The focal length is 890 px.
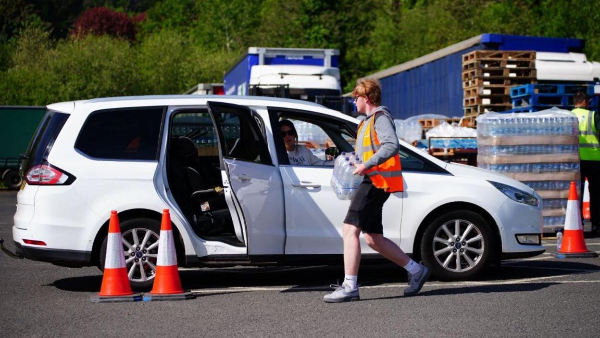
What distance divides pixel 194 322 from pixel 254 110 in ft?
7.76

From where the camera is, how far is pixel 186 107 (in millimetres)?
8164

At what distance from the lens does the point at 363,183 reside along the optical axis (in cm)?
718

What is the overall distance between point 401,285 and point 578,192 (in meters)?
4.54

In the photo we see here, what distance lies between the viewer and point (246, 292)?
799 centimetres

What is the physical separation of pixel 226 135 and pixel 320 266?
86.9 inches

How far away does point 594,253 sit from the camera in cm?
1020

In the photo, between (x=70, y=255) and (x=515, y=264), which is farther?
(x=515, y=264)

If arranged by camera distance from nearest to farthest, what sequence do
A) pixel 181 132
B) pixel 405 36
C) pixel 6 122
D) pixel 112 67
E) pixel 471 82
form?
pixel 181 132, pixel 471 82, pixel 6 122, pixel 112 67, pixel 405 36

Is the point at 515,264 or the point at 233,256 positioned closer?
the point at 233,256

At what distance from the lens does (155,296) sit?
7.46 metres

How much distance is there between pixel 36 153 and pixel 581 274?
5314mm

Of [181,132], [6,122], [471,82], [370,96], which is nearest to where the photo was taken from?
[370,96]

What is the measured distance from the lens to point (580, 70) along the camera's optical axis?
1930 cm

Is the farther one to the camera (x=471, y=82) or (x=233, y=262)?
(x=471, y=82)

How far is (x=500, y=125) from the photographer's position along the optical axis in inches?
457

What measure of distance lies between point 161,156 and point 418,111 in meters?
17.3

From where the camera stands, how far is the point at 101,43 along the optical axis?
182 feet

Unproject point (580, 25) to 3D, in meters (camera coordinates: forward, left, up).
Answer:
(36.66, -11.48, 5.86)

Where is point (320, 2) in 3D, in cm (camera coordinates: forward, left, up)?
(6003, -137, 1119)

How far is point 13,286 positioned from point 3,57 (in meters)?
50.4

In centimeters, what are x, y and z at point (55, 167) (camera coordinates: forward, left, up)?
(775, 212, 1)

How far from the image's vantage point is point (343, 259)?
8.02m
